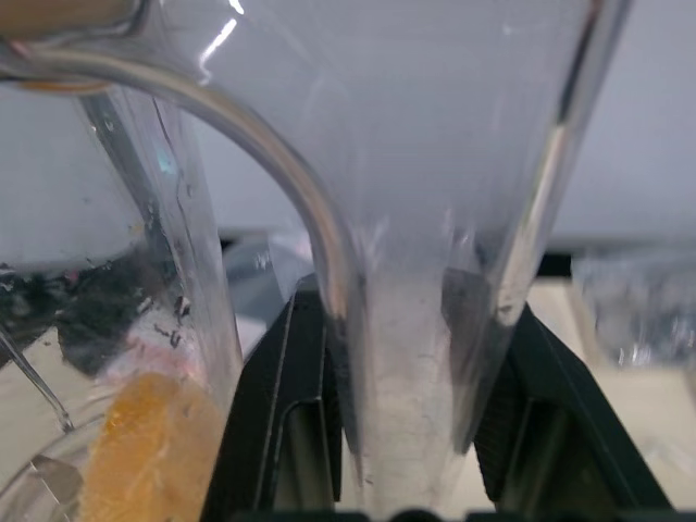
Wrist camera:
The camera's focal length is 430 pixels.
Checking: how far is the spot at (564, 368) from my camera right now?
Looks like 6.7 cm.
Tell me the distance from the viewpoint to the spot at (492, 465).
It's roughly 7.0 cm from the lens.
Can you measure the spot at (259, 359) to the spot at (564, 368)?
It's about 4.8 cm.
Find the distance between the spot at (566, 357) and the camera.
Close to 7.2 cm.
How far into the scene is the spot at (330, 474), counting from the camera?
Maybe 6.7 cm.
For the log: distance between the spot at (566, 357) and the spot at (549, 338)?
Looks like 0.4 cm.
